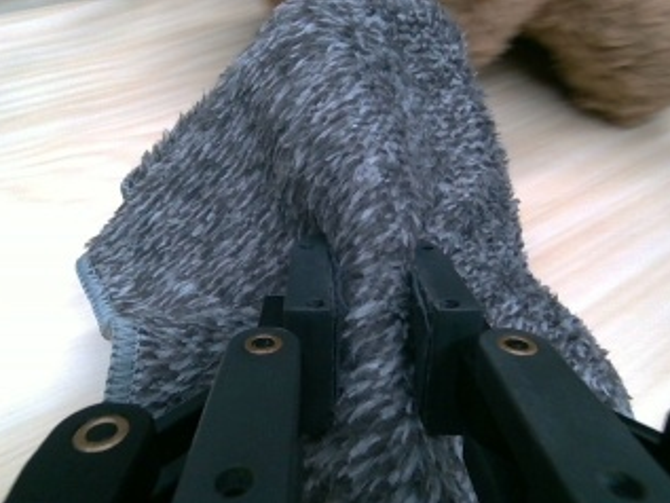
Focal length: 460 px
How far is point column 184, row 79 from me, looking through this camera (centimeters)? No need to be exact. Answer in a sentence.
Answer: In this image, the depth of point column 184, row 79 is roughly 21 centimeters.
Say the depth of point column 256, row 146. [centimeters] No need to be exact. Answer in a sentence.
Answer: The distance from the camera to point column 256, row 146 is 13 centimeters.
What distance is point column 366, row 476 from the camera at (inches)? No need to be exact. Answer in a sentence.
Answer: The distance between the lens and point column 366, row 476 is 3 inches.
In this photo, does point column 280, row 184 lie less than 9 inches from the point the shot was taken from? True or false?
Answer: True
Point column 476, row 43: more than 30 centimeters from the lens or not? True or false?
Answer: False
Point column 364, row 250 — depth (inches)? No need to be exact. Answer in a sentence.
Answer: The estimated depth of point column 364, row 250 from the camera is 4 inches.
